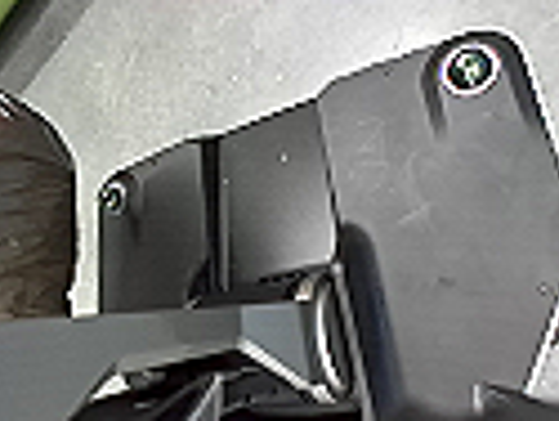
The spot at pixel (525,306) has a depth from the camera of 360 millimeters.
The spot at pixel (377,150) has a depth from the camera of 455 millimeters.
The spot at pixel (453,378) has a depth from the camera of 377 millimeters.
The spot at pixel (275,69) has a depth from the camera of 851 millimeters.
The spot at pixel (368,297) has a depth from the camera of 421 millimeters.
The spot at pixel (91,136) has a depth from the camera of 1123 millimeters.
